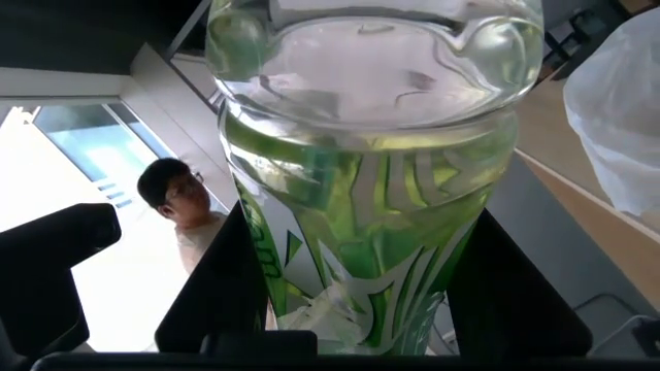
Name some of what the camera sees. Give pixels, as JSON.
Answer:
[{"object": "bottle", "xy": [371, 155]}]

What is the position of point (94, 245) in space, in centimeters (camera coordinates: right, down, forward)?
(-13.5, 3.5, 19.3)

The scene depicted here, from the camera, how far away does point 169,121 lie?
2053 millimetres

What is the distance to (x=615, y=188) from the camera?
0.319 metres

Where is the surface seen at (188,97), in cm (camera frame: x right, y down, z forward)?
(-82.5, -51.6, 197.4)

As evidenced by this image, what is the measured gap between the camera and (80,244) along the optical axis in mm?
188

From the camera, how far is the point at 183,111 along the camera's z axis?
200.8 cm

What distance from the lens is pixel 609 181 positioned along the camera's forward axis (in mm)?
328

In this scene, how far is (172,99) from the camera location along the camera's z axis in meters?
2.008

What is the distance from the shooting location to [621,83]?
14.97 inches

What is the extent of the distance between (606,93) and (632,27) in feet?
0.253

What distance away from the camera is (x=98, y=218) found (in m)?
0.196

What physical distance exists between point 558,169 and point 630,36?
7.49 inches
